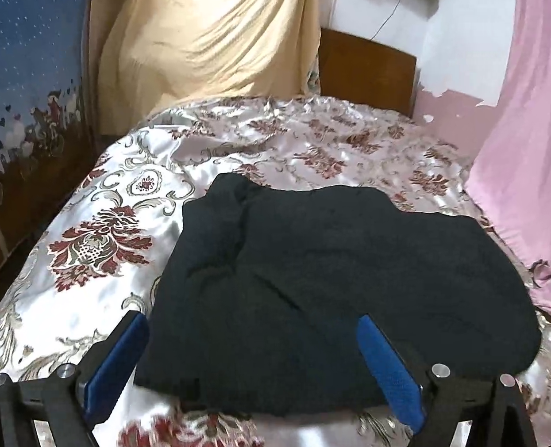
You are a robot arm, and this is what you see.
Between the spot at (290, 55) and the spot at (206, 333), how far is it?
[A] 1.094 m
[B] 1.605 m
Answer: B
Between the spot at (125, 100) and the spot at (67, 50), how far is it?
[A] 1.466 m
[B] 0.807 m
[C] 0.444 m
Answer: C
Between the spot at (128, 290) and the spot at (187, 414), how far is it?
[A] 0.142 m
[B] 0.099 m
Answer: A
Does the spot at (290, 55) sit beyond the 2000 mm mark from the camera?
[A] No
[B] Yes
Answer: A
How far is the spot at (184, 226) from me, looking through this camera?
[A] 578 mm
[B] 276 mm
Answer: B
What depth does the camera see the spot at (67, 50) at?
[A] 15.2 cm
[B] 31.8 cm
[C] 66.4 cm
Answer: C
